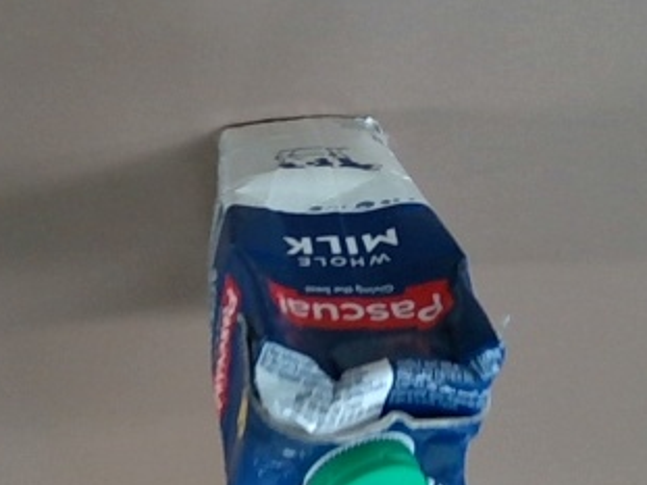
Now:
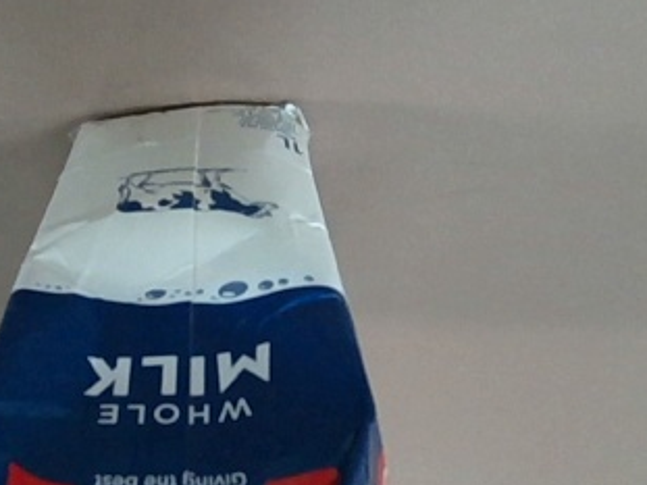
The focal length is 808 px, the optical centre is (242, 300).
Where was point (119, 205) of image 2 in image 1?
[280, 165]
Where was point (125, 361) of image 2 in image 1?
[306, 239]
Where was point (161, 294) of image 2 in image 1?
[319, 208]
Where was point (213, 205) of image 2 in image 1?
[341, 164]
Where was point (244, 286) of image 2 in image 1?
[371, 203]
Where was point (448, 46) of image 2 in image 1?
[473, 68]
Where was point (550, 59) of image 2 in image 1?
[545, 73]
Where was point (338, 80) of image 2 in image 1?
[398, 95]
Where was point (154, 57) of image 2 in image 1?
[272, 86]
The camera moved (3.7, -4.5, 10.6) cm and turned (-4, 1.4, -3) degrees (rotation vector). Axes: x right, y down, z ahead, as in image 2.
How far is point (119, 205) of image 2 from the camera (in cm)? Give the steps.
In image 1: (280, 165)
Lens distortion: small
Without the rotation = (280, 165) rotated by (4, -1.4, 3) degrees = (269, 108)
Shift in x = 269 - 119 = 150 px
Pixels from centre = 269 - 242 = 27 px
Depth = (focal length * move right - pixels from centre * move ahead) / shift = (808 * 3.7 - 27 * 10.6) / 150 = (2989.6 - 286.2) / 150 = 2703.4 / 150 = 18.0 cm
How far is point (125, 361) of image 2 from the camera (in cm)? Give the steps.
In image 1: (306, 239)
Lens distortion: small
Without the rotation = (306, 239) rotated by (4, -1.4, 3) degrees = (291, 185)
Shift in y = 185 - 361 = -176 px
Pixels from centre = 185 - 300 = -115 px
Depth = (focal length * move down - pixels from centre * move ahead) / shift = (808 * (-4.5) - (-115) * 10.6) / (-176) = (-3636 - (-1219)) / (-176) = -2417 / (-176) = 13.7 cm
